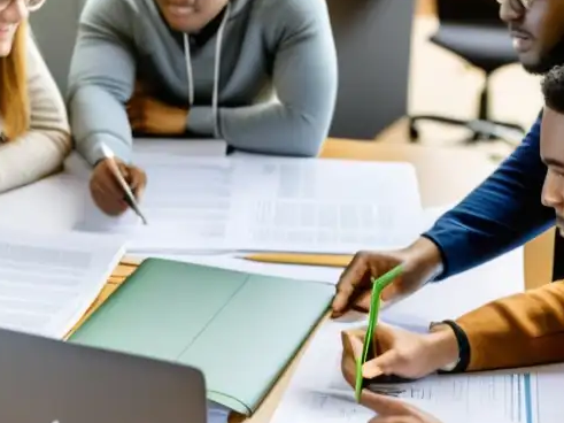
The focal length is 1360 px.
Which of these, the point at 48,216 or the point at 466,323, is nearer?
the point at 466,323

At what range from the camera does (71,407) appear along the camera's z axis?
1101 millimetres

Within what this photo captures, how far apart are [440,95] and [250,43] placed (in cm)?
263

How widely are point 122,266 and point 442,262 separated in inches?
16.2

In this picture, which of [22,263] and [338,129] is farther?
[338,129]

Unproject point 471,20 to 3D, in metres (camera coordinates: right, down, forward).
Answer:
(0.56, -0.56, 4.03)

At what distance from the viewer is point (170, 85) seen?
2.37 m

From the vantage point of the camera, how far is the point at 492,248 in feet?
5.83

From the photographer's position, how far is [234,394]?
55.5 inches

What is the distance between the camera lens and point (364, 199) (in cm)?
201

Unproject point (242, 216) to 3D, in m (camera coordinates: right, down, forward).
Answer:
(-0.06, 0.01, 1.93)

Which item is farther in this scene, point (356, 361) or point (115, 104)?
point (115, 104)

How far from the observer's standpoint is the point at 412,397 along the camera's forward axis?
1447 millimetres

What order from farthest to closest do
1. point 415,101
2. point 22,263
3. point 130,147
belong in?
1. point 415,101
2. point 130,147
3. point 22,263

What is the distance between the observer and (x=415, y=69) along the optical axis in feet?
16.9

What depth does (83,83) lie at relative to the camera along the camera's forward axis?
2.26 m

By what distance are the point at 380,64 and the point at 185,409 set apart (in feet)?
9.15

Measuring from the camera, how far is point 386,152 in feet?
7.38

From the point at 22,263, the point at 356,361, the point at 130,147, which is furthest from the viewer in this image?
the point at 130,147

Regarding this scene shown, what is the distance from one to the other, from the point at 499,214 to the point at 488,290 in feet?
0.36

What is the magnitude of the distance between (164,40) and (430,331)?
956mm

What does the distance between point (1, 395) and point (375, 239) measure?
834 mm

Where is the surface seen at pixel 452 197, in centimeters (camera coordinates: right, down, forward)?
(25, -2, 205)
